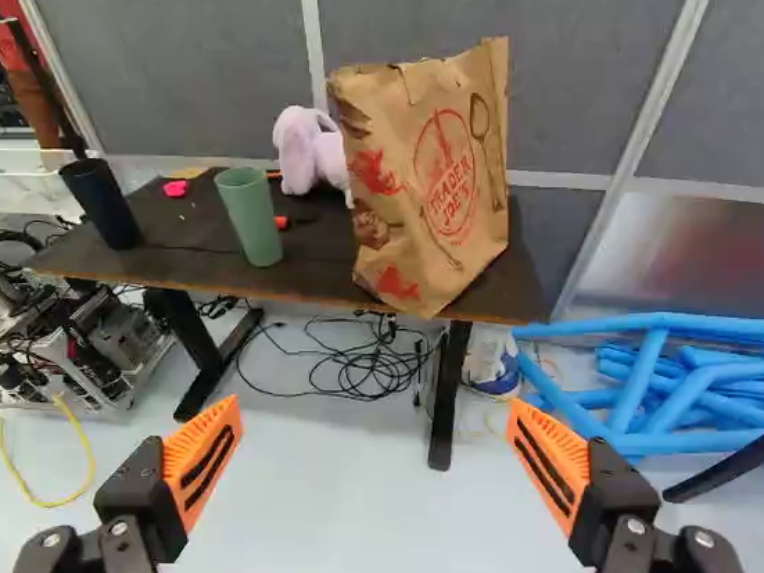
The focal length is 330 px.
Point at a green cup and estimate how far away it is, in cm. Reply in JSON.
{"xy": [250, 214], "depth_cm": 58.1}
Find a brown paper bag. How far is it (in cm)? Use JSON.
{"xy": [431, 172], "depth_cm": 49.9}
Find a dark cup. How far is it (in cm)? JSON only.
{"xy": [100, 203], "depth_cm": 65.7}
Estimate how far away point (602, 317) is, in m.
1.271
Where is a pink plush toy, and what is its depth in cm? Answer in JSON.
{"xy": [311, 149], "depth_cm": 83.1}
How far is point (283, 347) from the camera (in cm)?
139.0
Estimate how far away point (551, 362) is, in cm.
128.5
